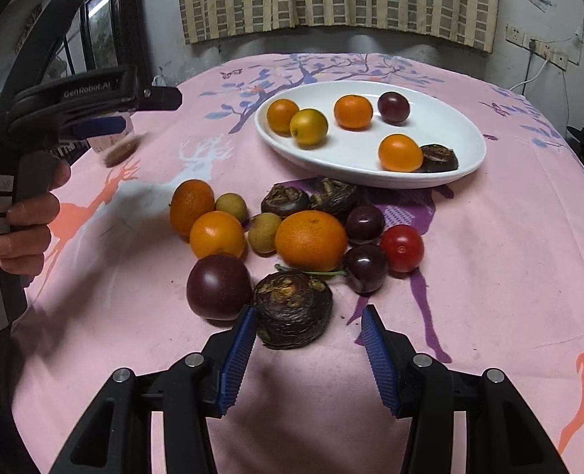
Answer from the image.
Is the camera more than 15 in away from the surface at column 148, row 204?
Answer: Nope
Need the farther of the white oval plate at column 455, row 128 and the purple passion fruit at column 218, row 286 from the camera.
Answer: white oval plate
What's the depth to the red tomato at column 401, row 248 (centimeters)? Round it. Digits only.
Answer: 14
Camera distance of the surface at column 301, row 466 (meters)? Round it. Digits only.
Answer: 0.09
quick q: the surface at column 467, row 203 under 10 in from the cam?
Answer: Yep
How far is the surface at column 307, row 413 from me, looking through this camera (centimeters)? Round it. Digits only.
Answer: 11
